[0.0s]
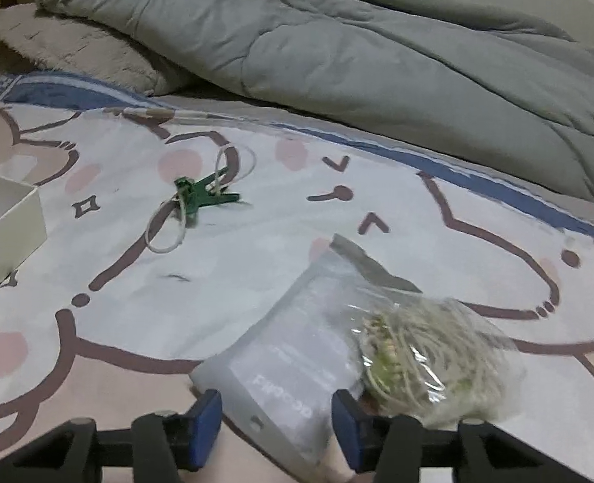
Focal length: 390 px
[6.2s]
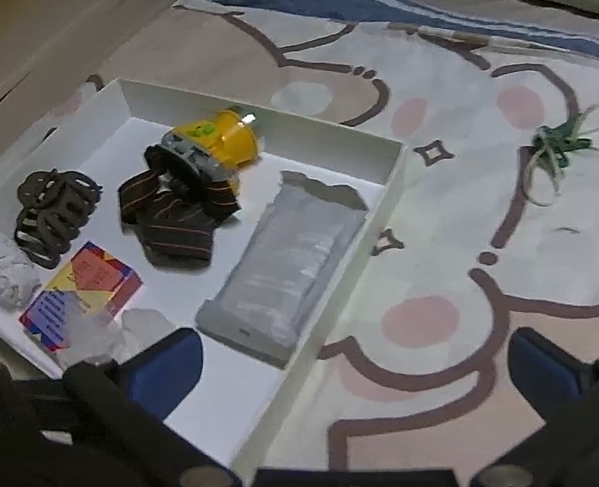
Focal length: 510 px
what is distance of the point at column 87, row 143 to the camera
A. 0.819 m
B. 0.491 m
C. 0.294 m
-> B
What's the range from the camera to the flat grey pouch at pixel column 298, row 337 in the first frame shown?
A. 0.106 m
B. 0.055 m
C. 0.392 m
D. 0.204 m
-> D
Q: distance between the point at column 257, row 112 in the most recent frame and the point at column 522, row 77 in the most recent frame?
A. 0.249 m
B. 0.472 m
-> A
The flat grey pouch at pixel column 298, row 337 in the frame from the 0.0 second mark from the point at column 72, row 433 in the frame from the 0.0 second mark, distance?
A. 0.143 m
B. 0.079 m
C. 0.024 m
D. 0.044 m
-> A
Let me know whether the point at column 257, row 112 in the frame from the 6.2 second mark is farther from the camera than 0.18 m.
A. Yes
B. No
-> A
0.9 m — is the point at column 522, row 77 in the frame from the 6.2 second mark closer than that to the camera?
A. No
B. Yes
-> B
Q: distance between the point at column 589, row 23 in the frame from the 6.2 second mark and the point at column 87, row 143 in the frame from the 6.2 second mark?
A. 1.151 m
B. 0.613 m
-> B
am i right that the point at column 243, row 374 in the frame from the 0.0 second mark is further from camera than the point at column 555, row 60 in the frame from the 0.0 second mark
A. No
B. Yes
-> A
